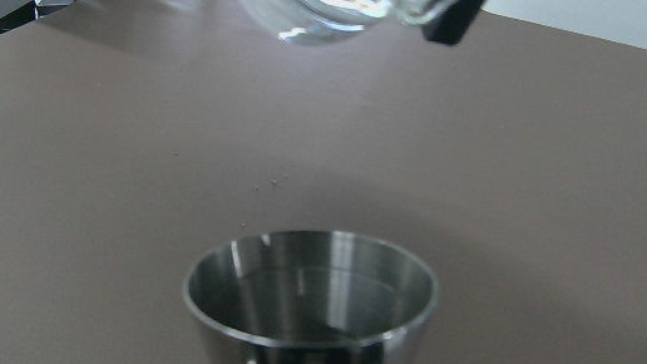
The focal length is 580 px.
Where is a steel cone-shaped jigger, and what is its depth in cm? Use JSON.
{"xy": [309, 323], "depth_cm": 14.3}
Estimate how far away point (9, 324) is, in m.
0.396
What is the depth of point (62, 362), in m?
0.377
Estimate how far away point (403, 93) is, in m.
0.786
